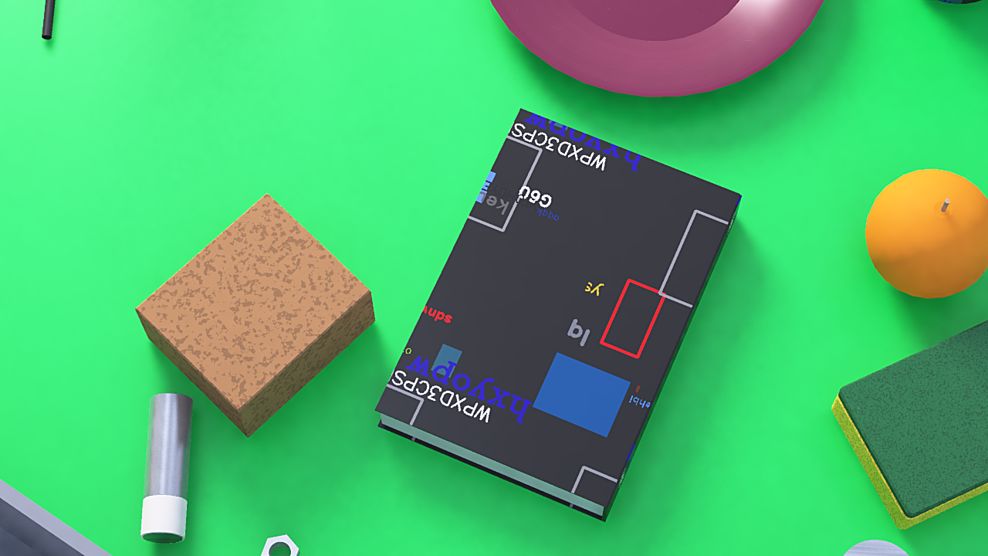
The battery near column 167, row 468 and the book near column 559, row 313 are 20 centimeters apart.
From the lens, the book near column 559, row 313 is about 100 centimeters away.
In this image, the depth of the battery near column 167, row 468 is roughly 97 centimeters.
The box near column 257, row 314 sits 98 centimeters from the camera.
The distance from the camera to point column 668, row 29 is 108 centimeters.
